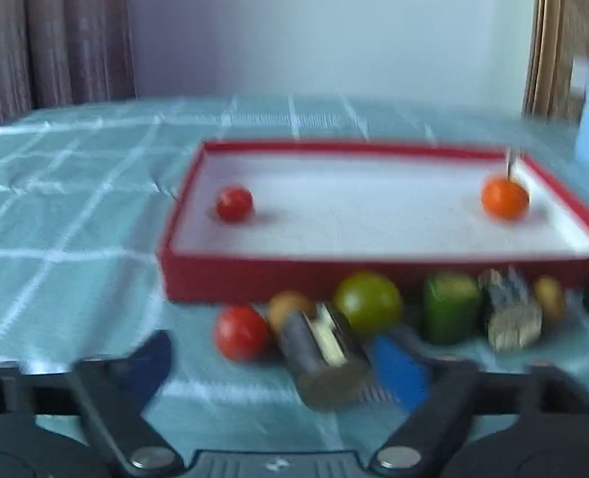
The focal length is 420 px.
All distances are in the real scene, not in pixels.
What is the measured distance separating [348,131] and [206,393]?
424mm

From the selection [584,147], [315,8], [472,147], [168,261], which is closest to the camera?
[168,261]

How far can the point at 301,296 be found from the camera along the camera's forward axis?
231mm

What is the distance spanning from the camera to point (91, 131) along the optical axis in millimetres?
515

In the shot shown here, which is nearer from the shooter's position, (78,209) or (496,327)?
(496,327)

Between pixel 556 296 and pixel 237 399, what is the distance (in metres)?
0.187

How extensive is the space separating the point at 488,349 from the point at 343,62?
110.6 cm

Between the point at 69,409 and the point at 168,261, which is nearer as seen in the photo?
the point at 69,409

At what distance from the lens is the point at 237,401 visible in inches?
6.97

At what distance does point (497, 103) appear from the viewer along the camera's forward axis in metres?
1.096

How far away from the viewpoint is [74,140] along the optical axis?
48.2 cm

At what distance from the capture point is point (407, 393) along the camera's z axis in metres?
0.108

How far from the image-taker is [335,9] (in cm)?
107.4

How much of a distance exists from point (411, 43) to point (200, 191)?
0.992 m

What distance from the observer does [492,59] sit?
1.037 m

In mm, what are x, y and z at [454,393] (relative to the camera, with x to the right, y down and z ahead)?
(34, 33, 81)

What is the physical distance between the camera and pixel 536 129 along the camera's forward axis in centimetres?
64.7

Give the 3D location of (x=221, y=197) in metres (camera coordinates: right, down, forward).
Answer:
(-0.054, -0.031, 0.305)

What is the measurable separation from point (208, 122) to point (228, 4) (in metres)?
0.801

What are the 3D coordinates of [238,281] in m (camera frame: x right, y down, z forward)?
(-0.030, 0.023, 0.224)

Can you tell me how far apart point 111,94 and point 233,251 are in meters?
1.244

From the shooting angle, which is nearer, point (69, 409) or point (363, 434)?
point (69, 409)

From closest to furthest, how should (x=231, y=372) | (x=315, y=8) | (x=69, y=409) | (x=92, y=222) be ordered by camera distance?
(x=69, y=409), (x=231, y=372), (x=92, y=222), (x=315, y=8)
